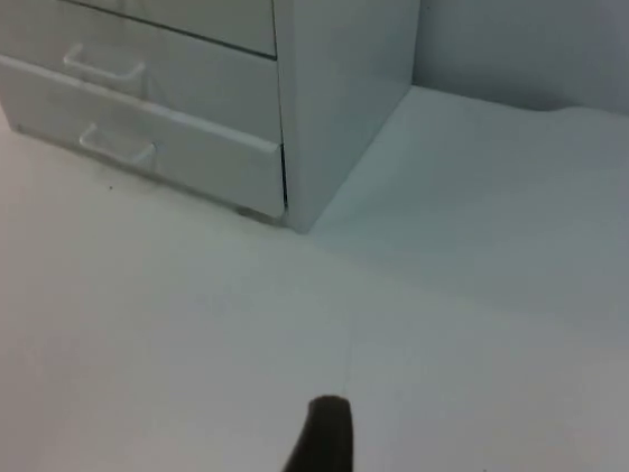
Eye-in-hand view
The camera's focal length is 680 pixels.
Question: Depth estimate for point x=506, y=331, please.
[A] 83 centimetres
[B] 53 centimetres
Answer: [B]

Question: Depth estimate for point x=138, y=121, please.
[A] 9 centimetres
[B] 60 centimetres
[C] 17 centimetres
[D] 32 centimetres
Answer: [B]

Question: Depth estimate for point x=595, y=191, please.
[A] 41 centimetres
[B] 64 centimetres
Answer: [B]

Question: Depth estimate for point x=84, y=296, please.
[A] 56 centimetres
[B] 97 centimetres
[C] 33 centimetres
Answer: [A]

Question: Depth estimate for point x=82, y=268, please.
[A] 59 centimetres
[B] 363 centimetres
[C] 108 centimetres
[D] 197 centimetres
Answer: [A]

